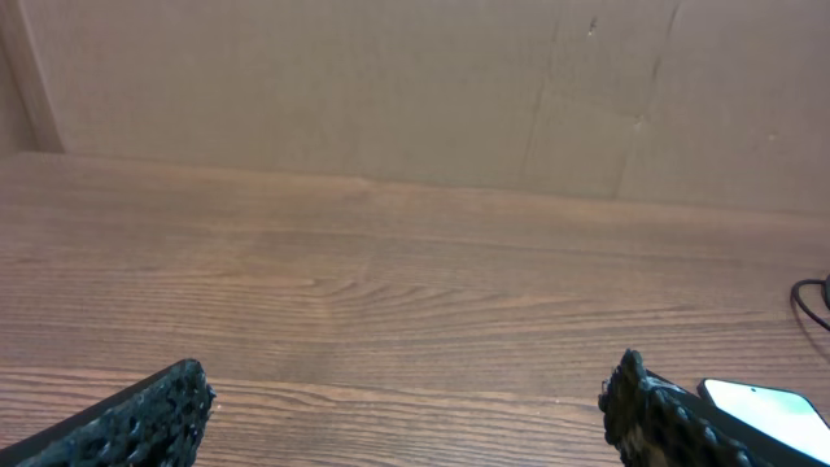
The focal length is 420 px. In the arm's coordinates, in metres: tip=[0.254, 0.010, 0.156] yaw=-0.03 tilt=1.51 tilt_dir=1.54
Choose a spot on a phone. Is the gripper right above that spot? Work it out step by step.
Phone: pixel (773, 409)
Spot straight below the gripper: below the picture
Gap right in the picture ≈ 0.275 m
Gap up in the picture ≈ 0.136 m
Picture right, in the arm's axes = (cos(yaw), sin(yaw)) = (cos(-0.03), sin(-0.03)) = (1.000, -0.030)
Picture up, in the arm's axes = (-sin(yaw), cos(yaw)) = (0.030, 1.000)
Move = gap right × picture right + gap up × picture up = 0.275 × (1.000, -0.030) + 0.136 × (0.030, 1.000) = (0.279, 0.128) m
New position = tip + move = (0.254, 0.010) + (0.279, 0.128) = (0.533, 0.138) m
Length of the move = √(0.279² + 0.128²) = 0.307 m
Lined up (within 0.02 m)? 0.307 ≥ 0.02, so no
